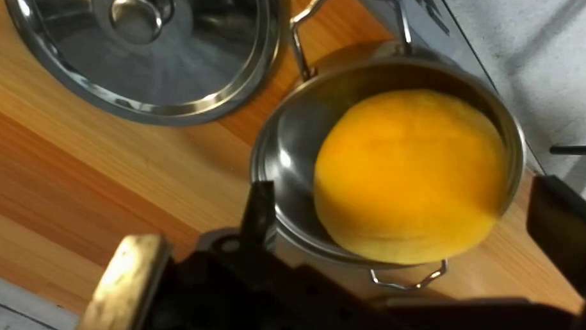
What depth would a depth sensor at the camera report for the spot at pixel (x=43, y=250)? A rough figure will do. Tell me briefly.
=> 25 cm or so.
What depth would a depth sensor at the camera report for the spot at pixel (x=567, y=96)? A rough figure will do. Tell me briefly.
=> 78 cm or so.
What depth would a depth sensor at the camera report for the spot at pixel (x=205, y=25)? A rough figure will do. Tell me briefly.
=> 17 cm or so.
